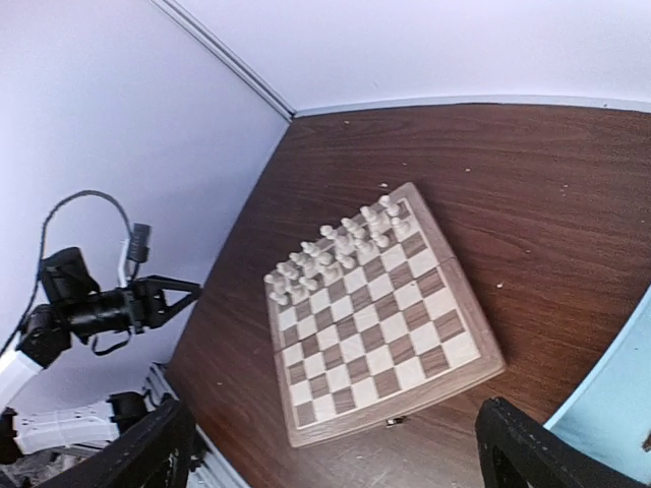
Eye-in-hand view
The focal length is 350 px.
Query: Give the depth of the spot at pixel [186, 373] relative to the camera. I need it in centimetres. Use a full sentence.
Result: Measured from the camera, the spot at pixel [186, 373] is 64.1cm away.
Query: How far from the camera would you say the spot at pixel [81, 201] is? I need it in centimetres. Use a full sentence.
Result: The distance between the lens and the spot at pixel [81, 201] is 55.7cm.
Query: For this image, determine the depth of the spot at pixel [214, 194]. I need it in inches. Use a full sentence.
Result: Seen from the camera, the spot at pixel [214, 194] lies at a depth of 30.4in.
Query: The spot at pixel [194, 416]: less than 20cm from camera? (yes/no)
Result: no
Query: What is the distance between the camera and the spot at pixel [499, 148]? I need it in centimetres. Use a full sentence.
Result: The depth of the spot at pixel [499, 148] is 43.9cm.
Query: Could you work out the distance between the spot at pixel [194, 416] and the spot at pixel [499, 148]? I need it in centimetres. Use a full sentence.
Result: A string stretched from the spot at pixel [194, 416] to the spot at pixel [499, 148] would measure 69.9cm.
